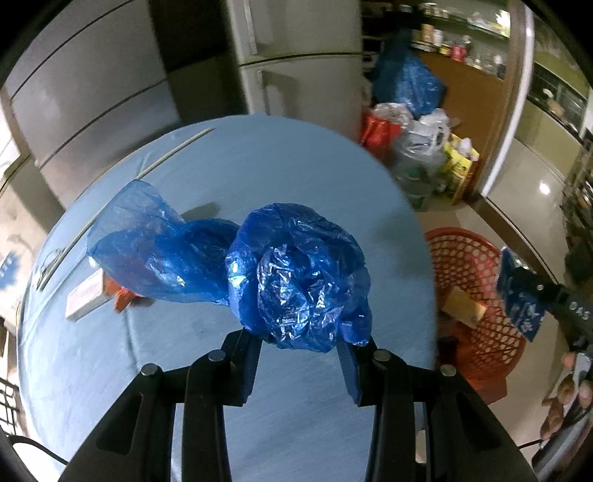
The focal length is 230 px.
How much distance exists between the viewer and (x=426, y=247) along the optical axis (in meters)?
0.23

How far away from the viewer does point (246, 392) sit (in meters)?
0.07

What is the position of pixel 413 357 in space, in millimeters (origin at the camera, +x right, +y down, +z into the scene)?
(101, 88, 163)

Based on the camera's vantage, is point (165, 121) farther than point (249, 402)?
Yes

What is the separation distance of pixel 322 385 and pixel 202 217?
24.6 centimetres

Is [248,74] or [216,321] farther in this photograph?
[248,74]

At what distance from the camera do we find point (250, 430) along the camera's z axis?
142 millimetres

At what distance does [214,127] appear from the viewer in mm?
483

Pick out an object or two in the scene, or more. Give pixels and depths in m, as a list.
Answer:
- blue bag [296, 274]: 0.080 m

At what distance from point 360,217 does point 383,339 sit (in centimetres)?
14.1

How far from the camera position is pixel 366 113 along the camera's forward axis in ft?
3.01

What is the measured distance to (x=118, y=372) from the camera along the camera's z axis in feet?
0.55

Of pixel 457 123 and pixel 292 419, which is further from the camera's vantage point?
pixel 457 123

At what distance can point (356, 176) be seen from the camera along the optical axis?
30.3cm

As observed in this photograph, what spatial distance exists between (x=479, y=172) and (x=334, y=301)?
136.8 centimetres

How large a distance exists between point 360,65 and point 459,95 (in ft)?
1.95

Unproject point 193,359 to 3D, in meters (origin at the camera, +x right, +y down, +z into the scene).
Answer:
(-0.095, 0.097, 0.179)

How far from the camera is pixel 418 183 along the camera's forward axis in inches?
34.14
